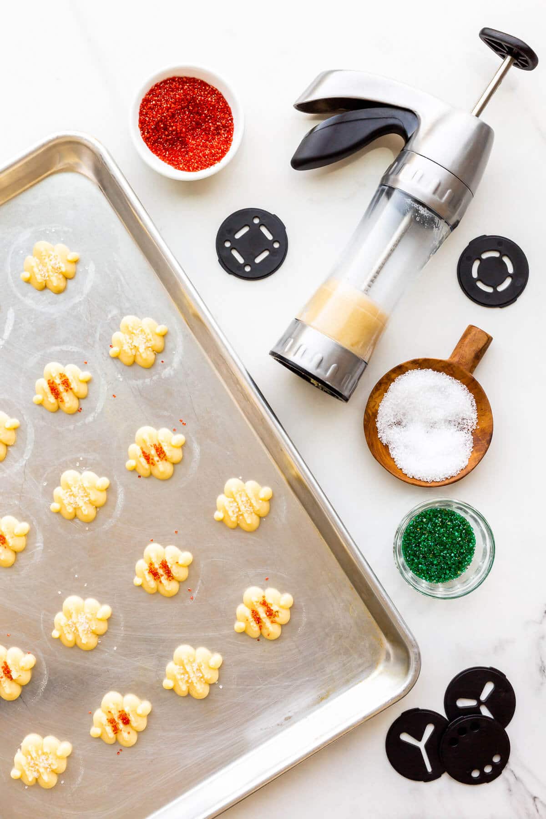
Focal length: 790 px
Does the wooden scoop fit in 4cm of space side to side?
No

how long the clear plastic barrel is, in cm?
11.0cm

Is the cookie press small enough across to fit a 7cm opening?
No

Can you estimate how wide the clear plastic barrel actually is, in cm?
4.9cm

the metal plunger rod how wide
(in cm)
0.6cm

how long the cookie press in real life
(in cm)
26.9cm

